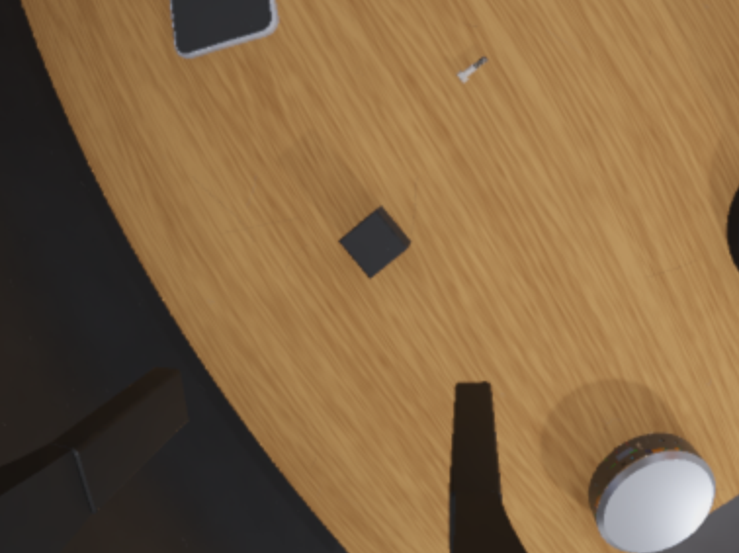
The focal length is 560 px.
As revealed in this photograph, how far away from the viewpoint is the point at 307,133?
32.3 cm

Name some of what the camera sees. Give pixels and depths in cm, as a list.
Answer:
- can (650, 493): 30.3 cm
- block (376, 241): 30.2 cm
- bolt (472, 69): 29.6 cm

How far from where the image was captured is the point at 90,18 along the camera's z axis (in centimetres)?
32.9

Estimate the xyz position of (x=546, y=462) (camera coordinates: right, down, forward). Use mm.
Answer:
(115, 126, 345)

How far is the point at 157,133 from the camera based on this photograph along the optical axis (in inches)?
13.29

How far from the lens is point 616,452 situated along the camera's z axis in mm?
326

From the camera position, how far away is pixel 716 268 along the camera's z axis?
11.88 inches

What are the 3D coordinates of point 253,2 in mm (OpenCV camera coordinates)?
(-75, -162, 304)

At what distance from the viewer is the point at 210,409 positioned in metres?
0.448

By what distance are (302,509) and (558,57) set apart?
1.396 ft

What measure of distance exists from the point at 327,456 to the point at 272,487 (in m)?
0.127

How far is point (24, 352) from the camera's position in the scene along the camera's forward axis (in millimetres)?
298

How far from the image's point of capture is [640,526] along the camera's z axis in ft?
1.014
